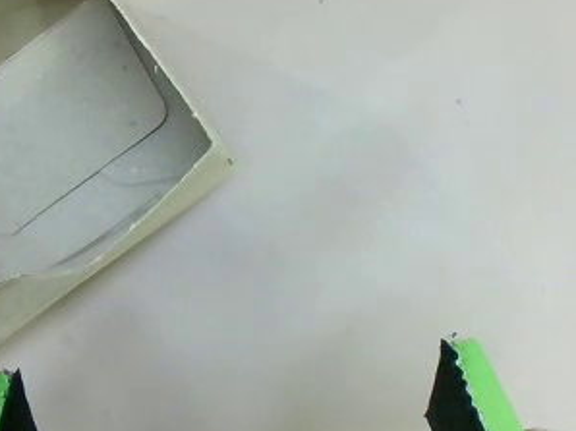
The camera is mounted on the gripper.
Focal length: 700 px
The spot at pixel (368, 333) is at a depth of 9.3 in.
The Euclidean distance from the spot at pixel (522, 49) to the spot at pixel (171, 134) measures 5.1 in.
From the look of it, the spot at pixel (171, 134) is 9.5 in from the camera.
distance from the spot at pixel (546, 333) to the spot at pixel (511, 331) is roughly 0.5 in
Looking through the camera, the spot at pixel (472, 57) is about 9.5 in away.
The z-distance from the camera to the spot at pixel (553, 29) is 9.5 in.
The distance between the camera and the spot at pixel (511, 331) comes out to 9.3 in.
